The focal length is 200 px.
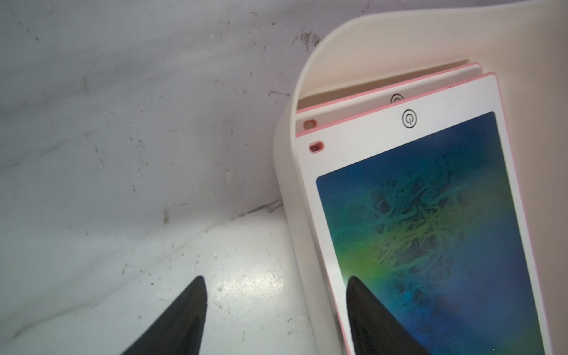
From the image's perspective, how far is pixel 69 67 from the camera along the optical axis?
0.416 ft

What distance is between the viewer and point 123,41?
0.437 ft

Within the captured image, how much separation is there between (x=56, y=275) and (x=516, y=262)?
0.343m

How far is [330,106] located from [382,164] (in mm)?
52

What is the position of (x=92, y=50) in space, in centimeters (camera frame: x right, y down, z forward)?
(-12.2, -7.6, 12.9)

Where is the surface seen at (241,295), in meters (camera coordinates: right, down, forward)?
(-0.030, 0.088, 0.155)

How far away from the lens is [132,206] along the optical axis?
0.449ft

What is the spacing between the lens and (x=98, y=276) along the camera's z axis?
0.438 feet

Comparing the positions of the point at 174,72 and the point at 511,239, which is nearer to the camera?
the point at 174,72

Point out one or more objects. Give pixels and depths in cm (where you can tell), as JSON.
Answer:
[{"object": "storage box", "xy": [305, 246]}, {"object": "writing tablet", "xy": [414, 230], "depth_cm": 14.6}, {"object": "tabletop", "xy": [123, 154], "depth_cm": 13.5}]

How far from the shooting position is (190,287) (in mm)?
83

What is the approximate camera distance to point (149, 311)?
141mm

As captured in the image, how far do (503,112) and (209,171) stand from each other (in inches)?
9.50

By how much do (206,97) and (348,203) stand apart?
12.2 cm

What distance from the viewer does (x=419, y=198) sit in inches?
5.73

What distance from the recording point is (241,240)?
154 millimetres

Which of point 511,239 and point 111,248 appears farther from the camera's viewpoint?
point 511,239
